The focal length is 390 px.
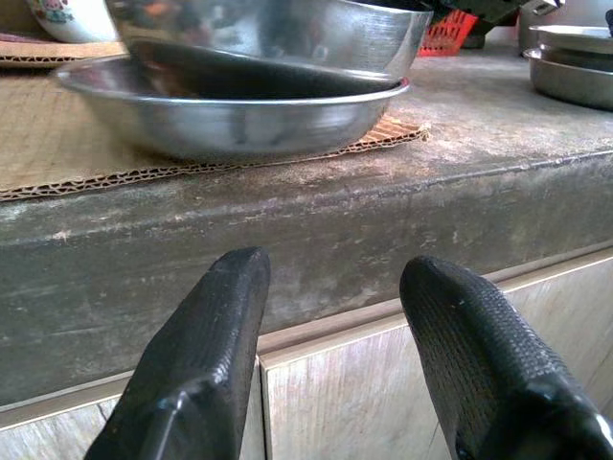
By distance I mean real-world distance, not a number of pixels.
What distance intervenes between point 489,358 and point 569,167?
211mm

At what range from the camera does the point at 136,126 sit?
0.161m

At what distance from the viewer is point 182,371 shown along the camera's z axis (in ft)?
0.188

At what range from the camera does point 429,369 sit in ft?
0.261

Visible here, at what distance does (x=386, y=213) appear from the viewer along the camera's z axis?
7.38 inches

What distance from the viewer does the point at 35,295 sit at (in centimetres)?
14.6

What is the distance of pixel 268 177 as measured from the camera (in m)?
0.179

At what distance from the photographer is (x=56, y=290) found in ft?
0.486

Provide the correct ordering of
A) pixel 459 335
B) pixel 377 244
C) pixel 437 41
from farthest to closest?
pixel 437 41 → pixel 377 244 → pixel 459 335

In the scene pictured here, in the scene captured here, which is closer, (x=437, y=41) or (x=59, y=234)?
(x=59, y=234)

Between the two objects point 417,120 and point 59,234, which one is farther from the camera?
point 417,120

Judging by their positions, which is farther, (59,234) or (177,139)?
(177,139)

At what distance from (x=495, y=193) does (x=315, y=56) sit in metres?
0.119

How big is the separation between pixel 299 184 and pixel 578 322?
305mm

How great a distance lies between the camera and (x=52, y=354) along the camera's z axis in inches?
6.43

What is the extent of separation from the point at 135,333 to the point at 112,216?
5.6 cm

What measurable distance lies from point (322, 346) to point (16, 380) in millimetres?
143

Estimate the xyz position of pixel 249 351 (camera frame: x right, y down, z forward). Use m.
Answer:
(-0.011, 0.023, 0.074)

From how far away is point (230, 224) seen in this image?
16.0 centimetres

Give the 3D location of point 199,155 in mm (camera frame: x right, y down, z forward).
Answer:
(-48, -33, 171)

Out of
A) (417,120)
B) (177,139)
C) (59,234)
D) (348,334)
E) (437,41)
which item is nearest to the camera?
(59,234)

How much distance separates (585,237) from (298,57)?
23.4 centimetres

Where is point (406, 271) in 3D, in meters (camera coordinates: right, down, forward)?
(0.025, 0.010, 0.100)
